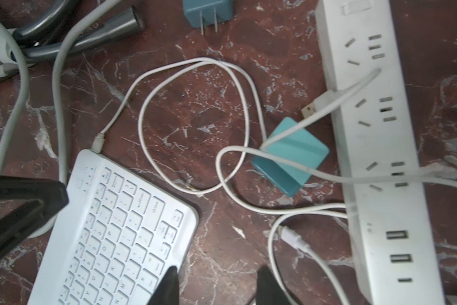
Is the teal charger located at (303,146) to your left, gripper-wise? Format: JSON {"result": false}
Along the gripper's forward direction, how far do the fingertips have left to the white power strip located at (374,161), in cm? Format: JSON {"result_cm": 7.0}
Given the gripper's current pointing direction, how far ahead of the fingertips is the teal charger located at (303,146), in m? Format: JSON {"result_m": 0.087}
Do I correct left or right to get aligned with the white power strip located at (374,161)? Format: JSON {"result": "right"}
